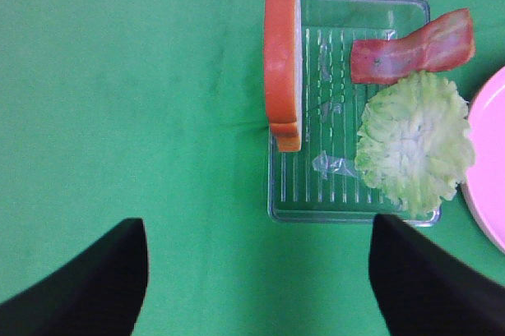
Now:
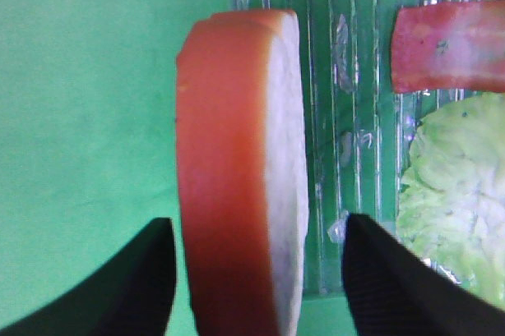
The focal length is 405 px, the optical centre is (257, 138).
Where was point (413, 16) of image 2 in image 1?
[361, 43]
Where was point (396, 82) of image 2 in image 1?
[353, 77]
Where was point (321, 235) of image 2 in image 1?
[308, 166]
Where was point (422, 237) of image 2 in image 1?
[371, 173]
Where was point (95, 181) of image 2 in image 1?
[177, 115]
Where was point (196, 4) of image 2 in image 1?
[248, 27]
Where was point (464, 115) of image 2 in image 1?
[390, 94]
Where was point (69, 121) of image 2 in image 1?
[170, 78]
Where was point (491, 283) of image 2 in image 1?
[413, 193]
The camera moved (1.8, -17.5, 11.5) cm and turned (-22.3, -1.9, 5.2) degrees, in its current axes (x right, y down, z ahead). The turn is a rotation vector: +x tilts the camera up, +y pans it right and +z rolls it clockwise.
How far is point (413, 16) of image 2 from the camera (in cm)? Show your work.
Same point in image 1: (361, 43)
Lens distortion: small
With the camera's turn undone = (361, 43) rotated by (22.3, 1.9, -5.2) degrees = (379, -166)
Parallax in y = -166 − 16 = -182 px
Pixels from centre = -166 − 138 = -304 px
Depth = (focal length × move down − pixels from centre × move ahead) ÷ parallax = (405 × (-17.5) − (-304) × 11.5) ÷ (-182) = (-7087.5 − (-3496)) ÷ (-182) = -3591.5 ÷ (-182) = 19.7 cm
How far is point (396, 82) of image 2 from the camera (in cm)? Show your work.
Same point in image 1: (353, 77)
Lens distortion: small
With the camera's turn undone = (353, 77) rotated by (22.3, 1.9, -5.2) degrees = (369, -117)
Parallax in y = -117 − 82 = -199 px
Pixels from centre = -117 − 138 = -255 px
Depth = (focal length × move down − pixels from centre × move ahead) ÷ parallax = (405 × (-17.5) − (-255) × 11.5) ÷ (-199) = (-7087.5 − (-2932.5)) ÷ (-199) = -4155 ÷ (-199) = 20.9 cm
